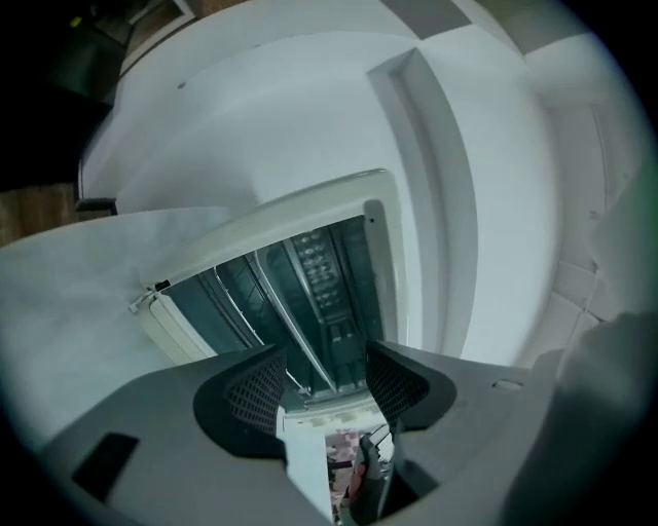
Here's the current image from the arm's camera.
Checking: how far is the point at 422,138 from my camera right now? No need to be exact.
It's 44 cm away.

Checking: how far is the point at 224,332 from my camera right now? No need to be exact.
It's 19 cm away.

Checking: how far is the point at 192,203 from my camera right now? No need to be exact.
It's 42 cm away.

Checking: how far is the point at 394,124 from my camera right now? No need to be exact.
It's 42 cm away.

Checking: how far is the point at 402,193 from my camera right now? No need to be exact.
It's 50 cm away.

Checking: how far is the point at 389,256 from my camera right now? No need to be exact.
It's 12 cm away.

